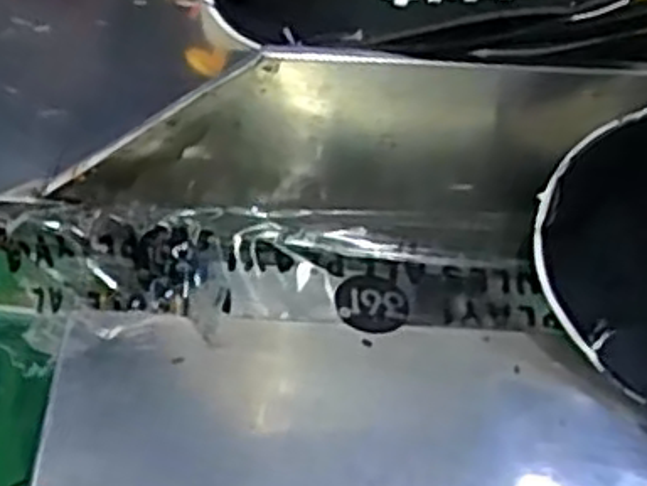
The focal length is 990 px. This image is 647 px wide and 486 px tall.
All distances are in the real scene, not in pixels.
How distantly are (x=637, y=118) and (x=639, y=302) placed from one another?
81 millimetres

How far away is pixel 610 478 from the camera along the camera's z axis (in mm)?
402

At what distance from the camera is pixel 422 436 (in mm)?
403

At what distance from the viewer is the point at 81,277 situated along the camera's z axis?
0.488 metres

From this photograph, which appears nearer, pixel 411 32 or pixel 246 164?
pixel 411 32

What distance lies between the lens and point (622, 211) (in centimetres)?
45.4

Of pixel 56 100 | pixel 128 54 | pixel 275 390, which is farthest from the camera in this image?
pixel 128 54

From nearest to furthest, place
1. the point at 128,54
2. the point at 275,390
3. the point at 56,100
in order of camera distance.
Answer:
the point at 275,390 → the point at 56,100 → the point at 128,54

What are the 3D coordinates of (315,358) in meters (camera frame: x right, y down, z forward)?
(-0.004, 0.050, 0.434)

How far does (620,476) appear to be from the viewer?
0.403 m

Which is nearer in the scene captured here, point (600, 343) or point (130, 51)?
point (600, 343)

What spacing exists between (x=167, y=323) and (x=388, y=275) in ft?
0.353

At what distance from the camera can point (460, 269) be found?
1.585ft

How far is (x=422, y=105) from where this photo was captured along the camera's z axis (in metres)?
0.441

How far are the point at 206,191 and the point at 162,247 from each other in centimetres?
3.4

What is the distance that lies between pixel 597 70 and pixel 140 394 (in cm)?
24.1

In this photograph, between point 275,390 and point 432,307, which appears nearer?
point 275,390

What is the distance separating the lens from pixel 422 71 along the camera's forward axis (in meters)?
0.429

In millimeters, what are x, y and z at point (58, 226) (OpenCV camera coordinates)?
(-131, -8, 480)

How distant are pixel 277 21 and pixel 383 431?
185mm

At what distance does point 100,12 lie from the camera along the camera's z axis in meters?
0.668

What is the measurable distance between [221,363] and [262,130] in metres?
0.106

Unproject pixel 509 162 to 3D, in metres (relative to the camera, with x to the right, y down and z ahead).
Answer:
(0.087, -0.038, 0.473)
